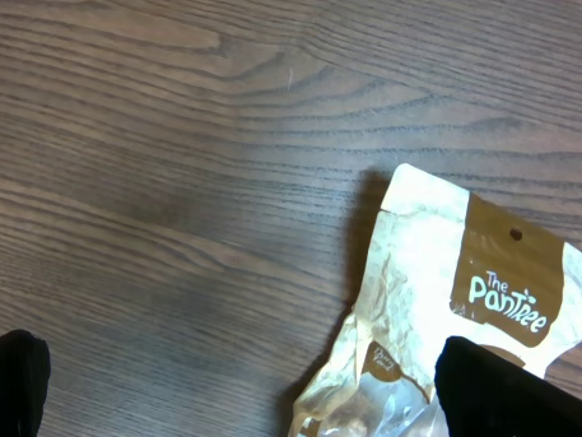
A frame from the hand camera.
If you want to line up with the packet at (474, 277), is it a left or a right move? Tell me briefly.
To reach the packet at (474, 277), the hand has to go right.
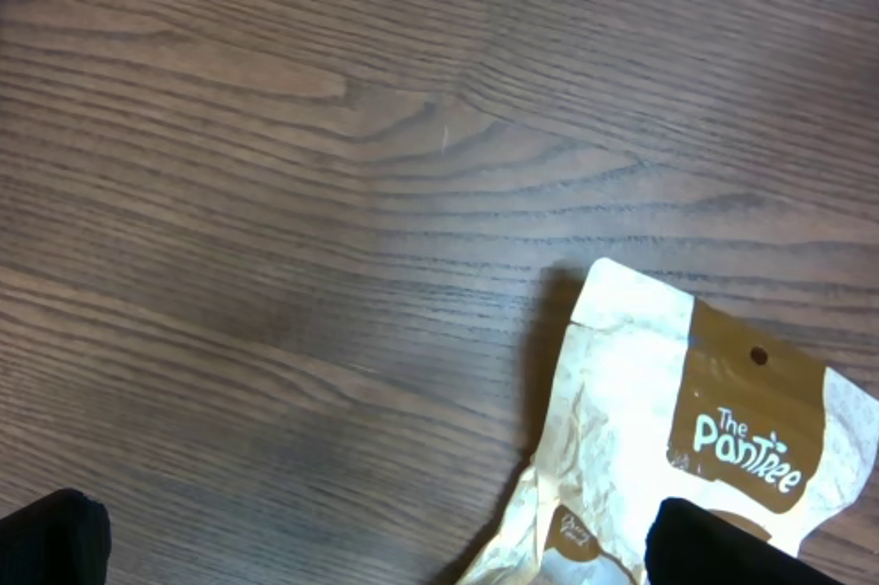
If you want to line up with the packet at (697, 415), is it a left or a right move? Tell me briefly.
To reach the packet at (697, 415), the hand has to go right.
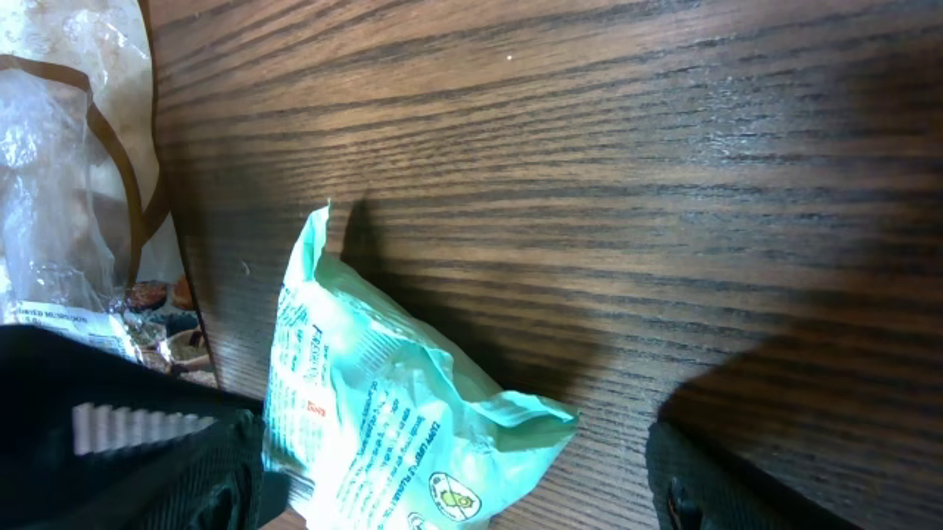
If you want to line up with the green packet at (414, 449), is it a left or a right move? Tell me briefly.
To reach the green packet at (414, 449), the hand has to go left.
